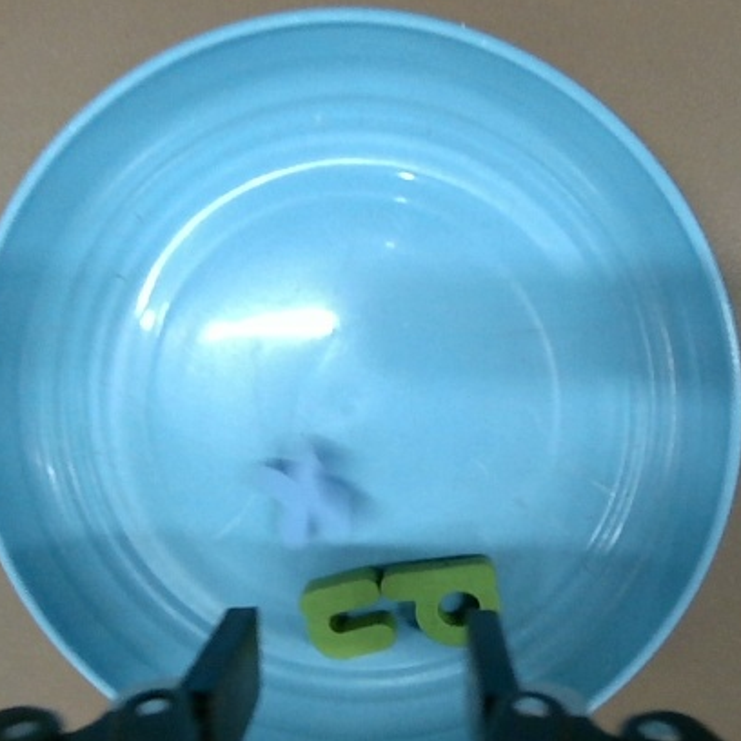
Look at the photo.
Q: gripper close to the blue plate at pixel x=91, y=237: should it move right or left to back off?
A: right
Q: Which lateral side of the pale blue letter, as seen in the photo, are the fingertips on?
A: right
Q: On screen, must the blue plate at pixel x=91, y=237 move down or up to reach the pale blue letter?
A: down
